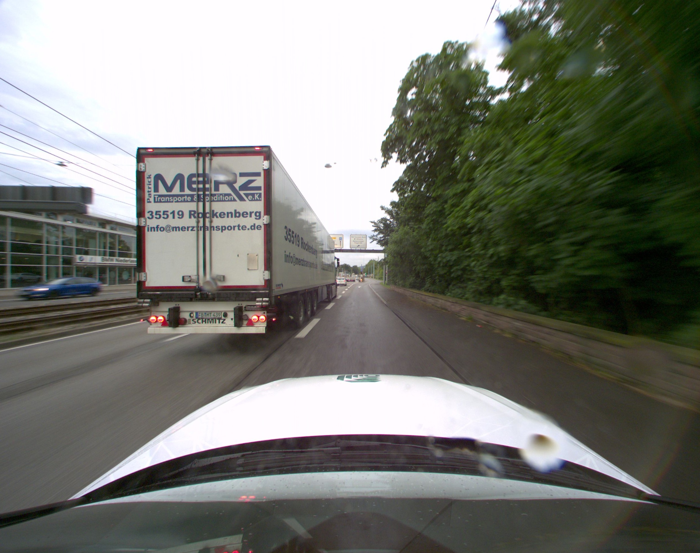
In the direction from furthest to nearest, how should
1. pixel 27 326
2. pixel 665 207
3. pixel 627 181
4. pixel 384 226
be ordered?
pixel 384 226
pixel 27 326
pixel 627 181
pixel 665 207

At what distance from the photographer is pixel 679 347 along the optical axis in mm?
3168

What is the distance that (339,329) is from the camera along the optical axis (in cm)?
762

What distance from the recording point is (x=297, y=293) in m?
7.29

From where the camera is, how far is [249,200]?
4385 mm

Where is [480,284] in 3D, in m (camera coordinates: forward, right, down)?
(9.48, 4.55, 0.33)

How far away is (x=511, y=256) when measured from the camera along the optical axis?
8141 mm

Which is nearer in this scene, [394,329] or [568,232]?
[568,232]

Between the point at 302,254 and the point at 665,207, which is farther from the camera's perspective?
the point at 302,254

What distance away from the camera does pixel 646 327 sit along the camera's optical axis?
190 inches

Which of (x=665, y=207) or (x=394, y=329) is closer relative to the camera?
(x=665, y=207)

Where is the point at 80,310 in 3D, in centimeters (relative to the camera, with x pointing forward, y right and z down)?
(1094, -1148, 147)

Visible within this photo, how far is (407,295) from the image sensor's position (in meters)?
18.5

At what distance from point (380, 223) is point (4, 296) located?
3083 centimetres

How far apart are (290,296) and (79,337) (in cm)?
549

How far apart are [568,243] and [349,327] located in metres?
5.75

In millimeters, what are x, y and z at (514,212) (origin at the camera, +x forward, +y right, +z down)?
(6117, 3723, -1435)

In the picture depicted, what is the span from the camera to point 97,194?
4209 millimetres

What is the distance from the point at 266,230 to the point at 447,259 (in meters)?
8.34

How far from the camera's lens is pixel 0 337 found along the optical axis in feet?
20.9

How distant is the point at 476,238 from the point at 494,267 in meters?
1.20

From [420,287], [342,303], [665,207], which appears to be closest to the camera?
[665,207]

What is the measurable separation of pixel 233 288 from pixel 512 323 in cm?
600
